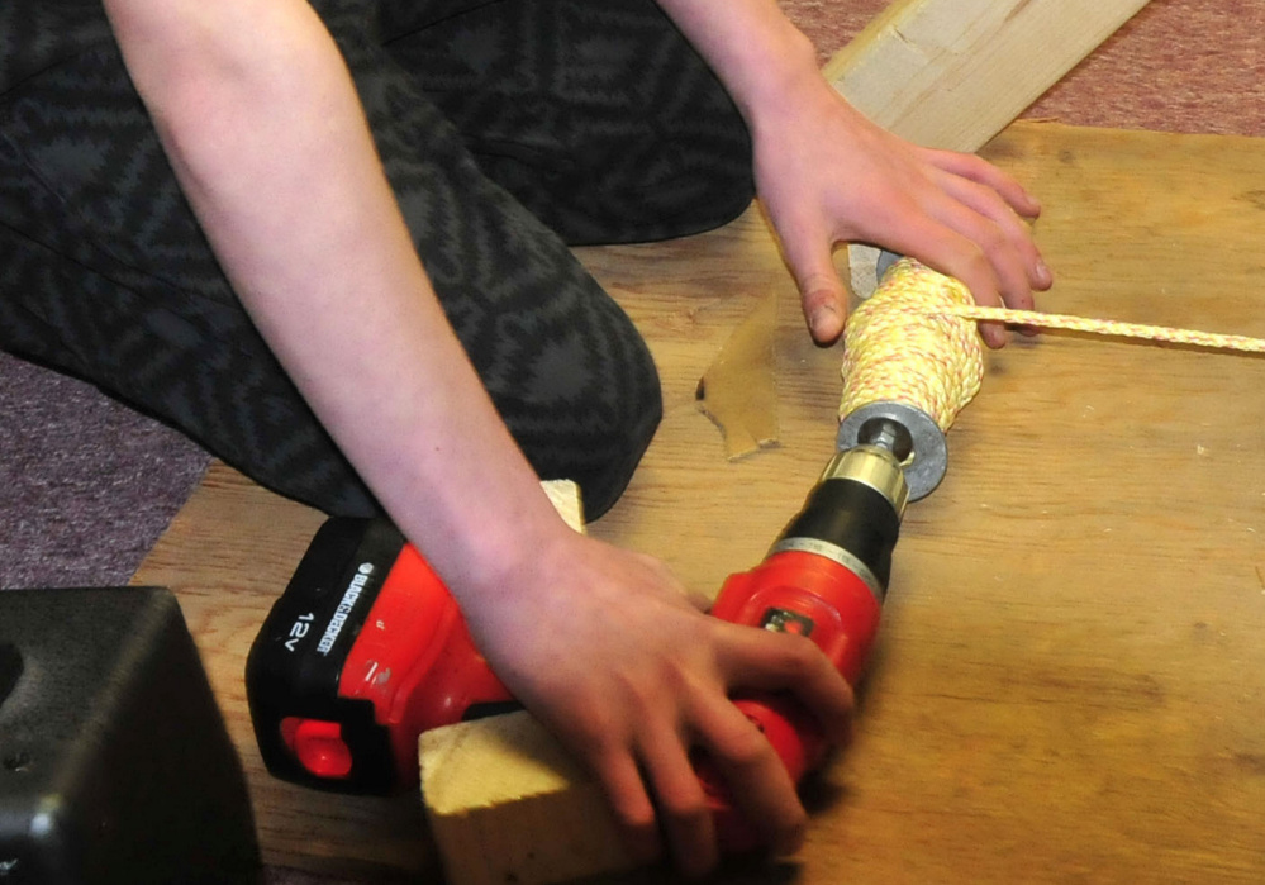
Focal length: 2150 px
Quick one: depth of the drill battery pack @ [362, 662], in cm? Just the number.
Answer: 75
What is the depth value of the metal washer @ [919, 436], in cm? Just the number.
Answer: 83
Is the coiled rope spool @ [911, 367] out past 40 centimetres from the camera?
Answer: Yes.
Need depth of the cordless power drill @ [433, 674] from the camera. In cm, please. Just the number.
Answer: 77
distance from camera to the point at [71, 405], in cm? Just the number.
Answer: 111
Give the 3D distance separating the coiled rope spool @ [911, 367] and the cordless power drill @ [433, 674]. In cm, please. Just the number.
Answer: 22
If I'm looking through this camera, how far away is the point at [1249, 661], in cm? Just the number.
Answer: 80
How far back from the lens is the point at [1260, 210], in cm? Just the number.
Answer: 99
